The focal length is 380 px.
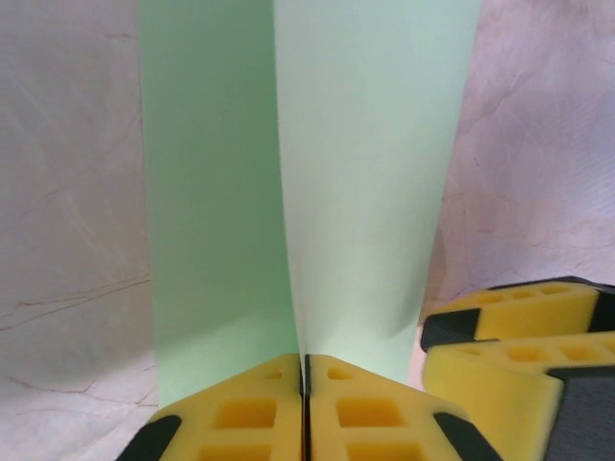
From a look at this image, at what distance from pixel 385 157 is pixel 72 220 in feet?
0.29

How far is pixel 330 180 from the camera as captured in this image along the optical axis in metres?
0.11

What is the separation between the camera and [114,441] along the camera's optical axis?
0.10 m

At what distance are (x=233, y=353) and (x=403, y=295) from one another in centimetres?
7.2

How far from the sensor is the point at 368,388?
0.07 metres

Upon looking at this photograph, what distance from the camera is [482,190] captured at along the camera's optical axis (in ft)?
0.53

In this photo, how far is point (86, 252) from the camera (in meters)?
0.08

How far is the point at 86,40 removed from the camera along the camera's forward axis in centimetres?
7.0

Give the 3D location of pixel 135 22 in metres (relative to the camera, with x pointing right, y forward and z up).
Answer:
(-0.033, 0.074, 0.041)

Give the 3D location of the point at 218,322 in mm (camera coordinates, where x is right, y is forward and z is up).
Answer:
(-23, 106, -25)

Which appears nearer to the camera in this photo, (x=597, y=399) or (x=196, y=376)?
(x=597, y=399)

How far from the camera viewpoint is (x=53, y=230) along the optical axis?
7.6cm

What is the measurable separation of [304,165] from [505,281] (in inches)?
5.87

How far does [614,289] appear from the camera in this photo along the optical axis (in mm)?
143

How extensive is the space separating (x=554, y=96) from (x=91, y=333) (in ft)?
0.67

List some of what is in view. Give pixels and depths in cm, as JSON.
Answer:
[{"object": "plane", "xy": [370, 163], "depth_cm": 11.9}]

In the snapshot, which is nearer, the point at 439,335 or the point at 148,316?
the point at 148,316

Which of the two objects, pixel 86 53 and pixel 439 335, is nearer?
pixel 86 53
